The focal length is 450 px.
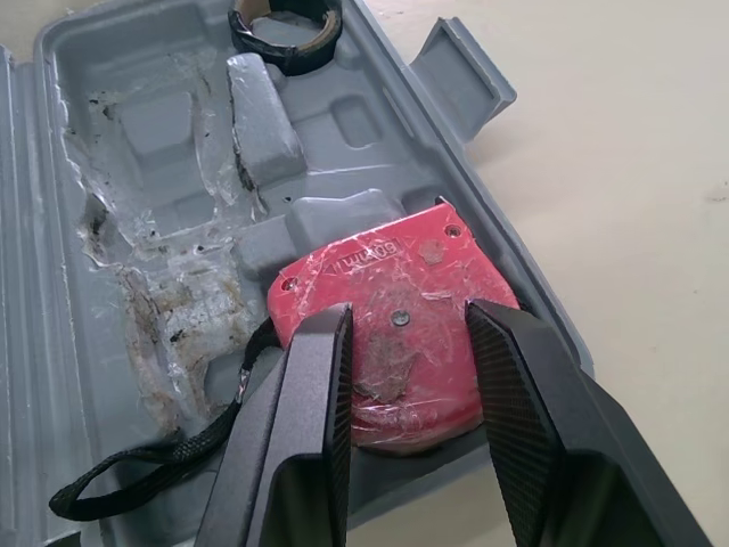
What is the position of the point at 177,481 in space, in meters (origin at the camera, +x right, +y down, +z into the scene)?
(-0.046, 0.050, 0.108)

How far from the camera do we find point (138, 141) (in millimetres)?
166

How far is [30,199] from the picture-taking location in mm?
141

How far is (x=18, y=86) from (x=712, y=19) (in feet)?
0.931

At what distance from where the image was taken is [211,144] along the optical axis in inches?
6.47

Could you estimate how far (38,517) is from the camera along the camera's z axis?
3.97 inches

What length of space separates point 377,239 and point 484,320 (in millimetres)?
44

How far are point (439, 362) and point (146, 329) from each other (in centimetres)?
8.3

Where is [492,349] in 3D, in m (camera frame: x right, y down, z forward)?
(0.023, 0.013, 0.082)

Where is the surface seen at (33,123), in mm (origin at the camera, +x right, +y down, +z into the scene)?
(-119, -55, 158)

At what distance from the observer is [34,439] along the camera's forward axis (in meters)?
0.109

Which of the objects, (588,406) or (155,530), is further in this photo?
(155,530)

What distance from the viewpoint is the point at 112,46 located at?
18.0 cm

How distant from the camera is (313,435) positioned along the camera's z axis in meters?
0.061

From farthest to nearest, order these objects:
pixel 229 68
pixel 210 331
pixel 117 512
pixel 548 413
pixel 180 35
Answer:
1. pixel 180 35
2. pixel 229 68
3. pixel 210 331
4. pixel 117 512
5. pixel 548 413

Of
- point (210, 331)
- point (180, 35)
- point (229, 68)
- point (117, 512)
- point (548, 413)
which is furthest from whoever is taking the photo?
point (180, 35)

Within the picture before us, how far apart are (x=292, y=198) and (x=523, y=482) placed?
0.110 m

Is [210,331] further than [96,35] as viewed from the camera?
No

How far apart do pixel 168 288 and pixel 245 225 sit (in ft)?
0.103

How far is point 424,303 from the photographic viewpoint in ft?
0.362

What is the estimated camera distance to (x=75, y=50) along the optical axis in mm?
174

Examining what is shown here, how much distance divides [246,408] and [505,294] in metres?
0.070

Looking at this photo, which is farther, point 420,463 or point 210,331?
point 210,331
